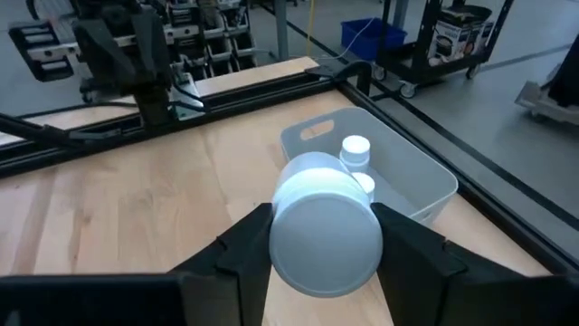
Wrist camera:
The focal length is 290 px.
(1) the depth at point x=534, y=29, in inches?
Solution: 130.5
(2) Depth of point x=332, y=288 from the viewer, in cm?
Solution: 9.2
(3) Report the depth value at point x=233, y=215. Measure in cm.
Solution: 40.9
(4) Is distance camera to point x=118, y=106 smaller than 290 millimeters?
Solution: no
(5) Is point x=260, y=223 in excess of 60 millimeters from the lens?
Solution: yes
